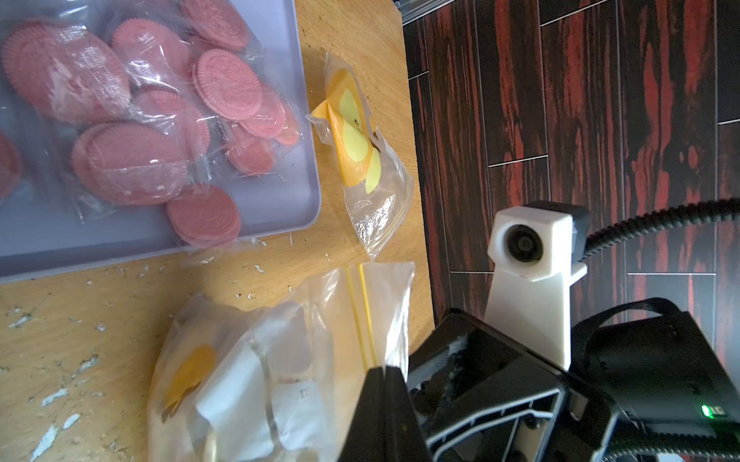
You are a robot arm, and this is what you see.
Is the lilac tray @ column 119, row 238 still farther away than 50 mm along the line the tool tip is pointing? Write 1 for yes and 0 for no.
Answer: 1
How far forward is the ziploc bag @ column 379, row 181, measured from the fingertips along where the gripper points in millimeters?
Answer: Around 252 mm
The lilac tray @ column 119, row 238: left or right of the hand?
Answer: Left
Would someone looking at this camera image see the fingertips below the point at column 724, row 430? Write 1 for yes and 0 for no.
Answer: 0
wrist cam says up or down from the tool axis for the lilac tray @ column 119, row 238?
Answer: Up
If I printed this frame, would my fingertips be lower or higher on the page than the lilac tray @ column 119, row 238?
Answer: Lower
